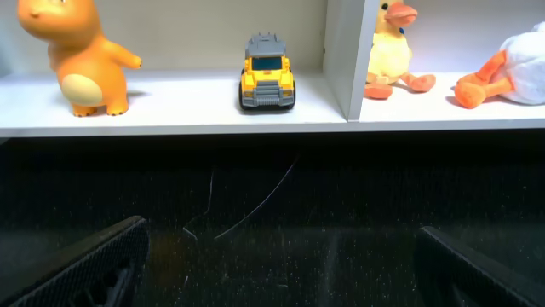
[request] Align with the yellow duck at (390, 58): left or right?
[reply] Right
[request] How far is the orange toy at (88, 59) laterally from where the fingertips are in inches? Roughly is fine.
[reply] Left: 8 in
[request] Give the distance from the end effector fingertips to the yellow toy truck at (267, 83). [inches] Roughly is fine.
[reply] 9 in
